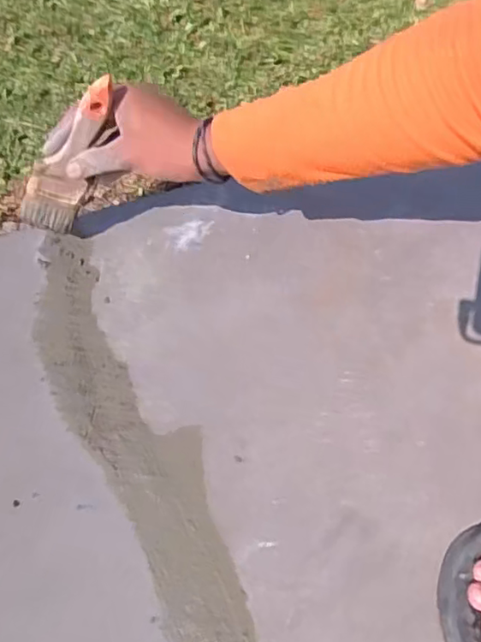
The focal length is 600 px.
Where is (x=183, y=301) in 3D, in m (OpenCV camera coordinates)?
(-0.056, -0.019, 0.595)

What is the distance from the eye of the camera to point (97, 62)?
780mm

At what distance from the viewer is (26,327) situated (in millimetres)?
570

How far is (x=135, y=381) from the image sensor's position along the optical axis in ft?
1.801

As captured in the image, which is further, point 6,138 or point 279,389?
point 6,138

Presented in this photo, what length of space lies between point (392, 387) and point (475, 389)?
0.078m

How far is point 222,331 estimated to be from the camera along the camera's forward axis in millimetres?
578

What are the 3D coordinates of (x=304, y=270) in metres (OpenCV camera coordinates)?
(0.066, -0.053, 0.618)

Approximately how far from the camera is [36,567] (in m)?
0.472

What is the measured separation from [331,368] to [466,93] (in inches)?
11.04

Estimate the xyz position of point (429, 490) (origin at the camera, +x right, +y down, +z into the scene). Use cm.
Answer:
(16.0, 14.4, 50.8)

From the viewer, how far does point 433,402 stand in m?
0.550

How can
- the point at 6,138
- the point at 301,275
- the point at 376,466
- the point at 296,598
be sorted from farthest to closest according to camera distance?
the point at 6,138
the point at 301,275
the point at 376,466
the point at 296,598

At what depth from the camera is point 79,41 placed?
0.803m

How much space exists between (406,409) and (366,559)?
13.6cm

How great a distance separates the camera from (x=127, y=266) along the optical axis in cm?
61.4

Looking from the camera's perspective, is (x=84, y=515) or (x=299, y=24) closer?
(x=84, y=515)

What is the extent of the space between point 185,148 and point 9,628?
387 millimetres

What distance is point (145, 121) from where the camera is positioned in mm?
472

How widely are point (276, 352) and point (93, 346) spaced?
17.3cm

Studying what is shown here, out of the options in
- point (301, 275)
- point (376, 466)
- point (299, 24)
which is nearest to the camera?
point (376, 466)

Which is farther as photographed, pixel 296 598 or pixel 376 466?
pixel 376 466

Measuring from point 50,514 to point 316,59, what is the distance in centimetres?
65.5
